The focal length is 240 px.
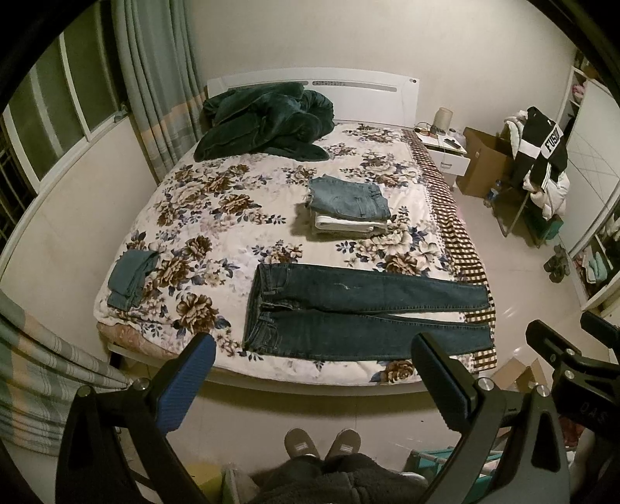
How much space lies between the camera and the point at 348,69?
4.647 feet

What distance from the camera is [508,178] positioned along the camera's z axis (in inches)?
62.72

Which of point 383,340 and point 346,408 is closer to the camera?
point 383,340

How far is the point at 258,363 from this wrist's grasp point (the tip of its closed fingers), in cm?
64.8

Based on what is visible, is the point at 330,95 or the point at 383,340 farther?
the point at 330,95

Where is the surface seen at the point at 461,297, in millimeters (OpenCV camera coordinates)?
(550, 126, 763)

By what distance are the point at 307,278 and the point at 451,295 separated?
21.01 inches

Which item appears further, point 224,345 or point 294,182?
point 294,182

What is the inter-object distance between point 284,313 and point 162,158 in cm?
140.5

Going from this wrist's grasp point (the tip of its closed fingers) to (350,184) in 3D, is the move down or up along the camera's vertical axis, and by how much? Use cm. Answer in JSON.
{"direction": "up", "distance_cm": 35.8}

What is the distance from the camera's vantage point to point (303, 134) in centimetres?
128.9

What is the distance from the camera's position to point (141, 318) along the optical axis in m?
0.73

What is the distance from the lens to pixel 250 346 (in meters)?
0.71

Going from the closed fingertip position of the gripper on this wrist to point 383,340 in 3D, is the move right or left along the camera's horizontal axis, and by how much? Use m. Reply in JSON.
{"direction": "right", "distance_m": 0.220}

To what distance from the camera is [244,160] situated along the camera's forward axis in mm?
1282

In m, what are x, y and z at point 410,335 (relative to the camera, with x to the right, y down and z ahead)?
(0.317, 0.236, 0.716)

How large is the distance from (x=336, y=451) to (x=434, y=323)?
70.1 cm

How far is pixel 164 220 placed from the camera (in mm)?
995

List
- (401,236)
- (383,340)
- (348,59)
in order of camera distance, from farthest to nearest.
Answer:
1. (348,59)
2. (401,236)
3. (383,340)

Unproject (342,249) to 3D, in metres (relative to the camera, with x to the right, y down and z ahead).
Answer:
(0.107, -0.053, 0.895)

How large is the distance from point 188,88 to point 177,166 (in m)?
0.76

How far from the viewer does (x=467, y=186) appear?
185.8cm

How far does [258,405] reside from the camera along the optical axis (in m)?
0.95

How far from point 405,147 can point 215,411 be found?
197.7cm

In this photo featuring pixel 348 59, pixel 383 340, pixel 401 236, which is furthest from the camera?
pixel 348 59

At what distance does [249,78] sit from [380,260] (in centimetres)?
181.4

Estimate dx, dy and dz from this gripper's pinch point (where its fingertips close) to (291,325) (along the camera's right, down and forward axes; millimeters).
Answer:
(-73, 161, 615)
